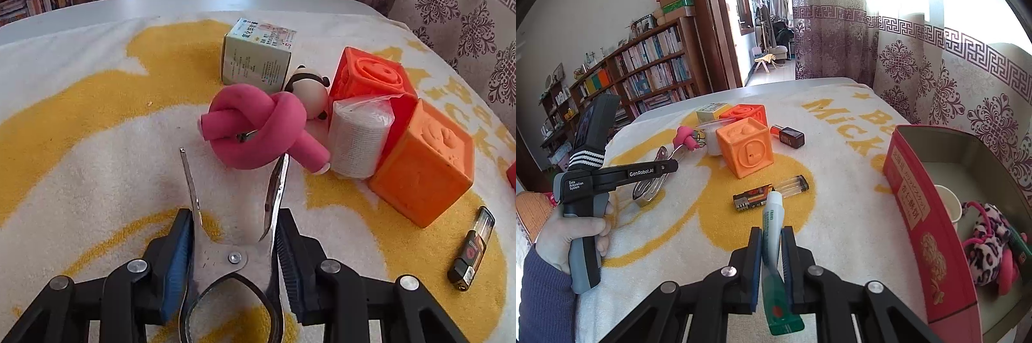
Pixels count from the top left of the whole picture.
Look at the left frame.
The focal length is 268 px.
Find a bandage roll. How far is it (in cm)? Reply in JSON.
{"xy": [358, 137], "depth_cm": 13.9}
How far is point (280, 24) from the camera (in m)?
0.317
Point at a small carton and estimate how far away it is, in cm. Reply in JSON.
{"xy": [258, 54], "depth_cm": 18.8}
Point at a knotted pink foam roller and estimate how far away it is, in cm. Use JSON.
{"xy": [260, 131], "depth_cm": 12.7}
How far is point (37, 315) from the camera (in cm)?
4.9
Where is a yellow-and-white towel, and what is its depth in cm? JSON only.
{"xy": [35, 145], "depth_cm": 15.3}
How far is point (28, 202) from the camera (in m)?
0.125
